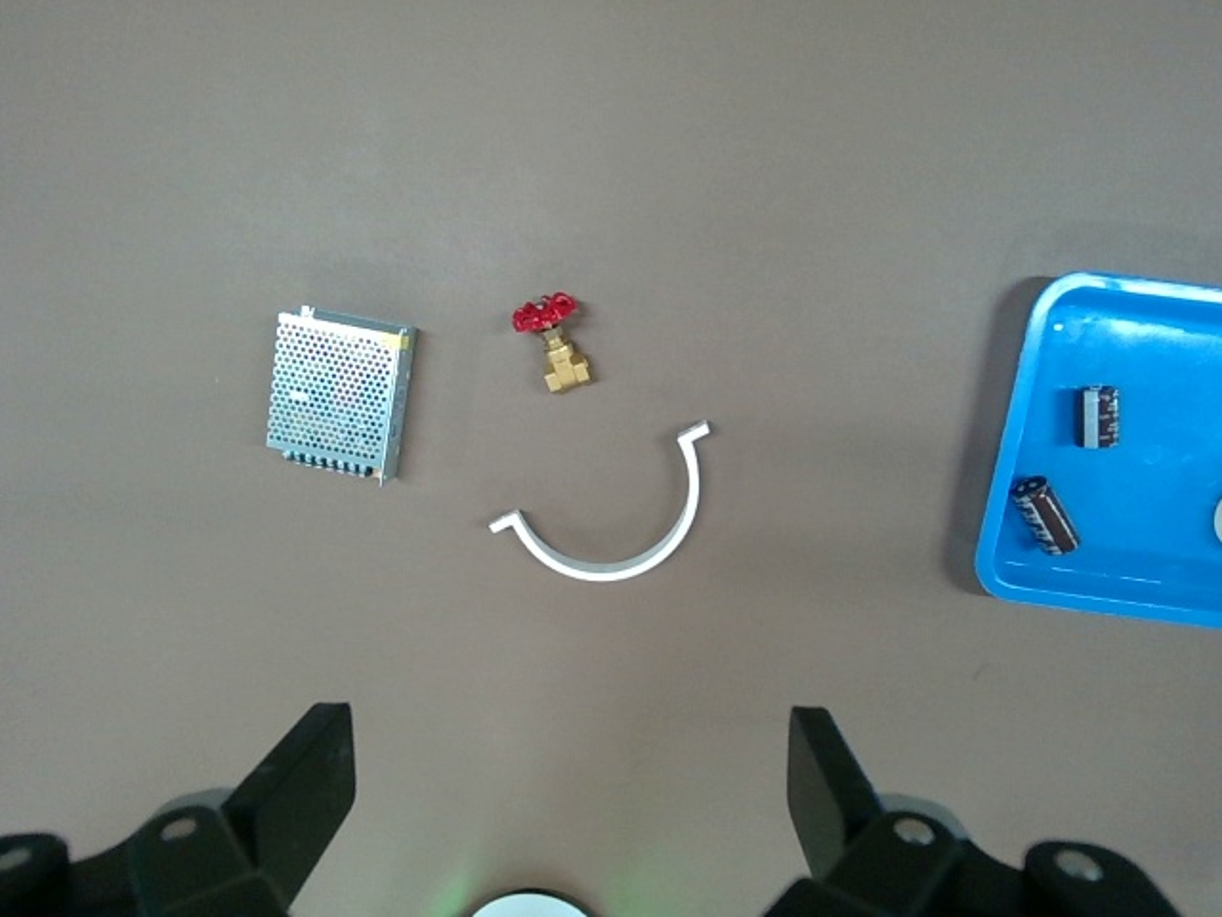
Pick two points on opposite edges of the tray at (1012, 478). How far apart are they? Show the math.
Actual span ~ 26.6 cm
Opposite edges: (1095, 613), (1134, 277)
Span in the image = sqrt((1134 - 1095)**2 + (613 - 277)**2) = 338 px
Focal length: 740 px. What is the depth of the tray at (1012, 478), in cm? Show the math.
Distance from the camera = focal length * actual span / span in the image = 740 * 26.6 / 338 = 58.2 cm
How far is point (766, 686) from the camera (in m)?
0.659
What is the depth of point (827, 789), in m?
0.121
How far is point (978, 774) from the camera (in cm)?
66.5
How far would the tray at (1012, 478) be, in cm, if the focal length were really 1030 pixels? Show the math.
Distance from the camera = focal length * actual span / span in the image = 1030 * 26.6 / 338 = 81.1 cm
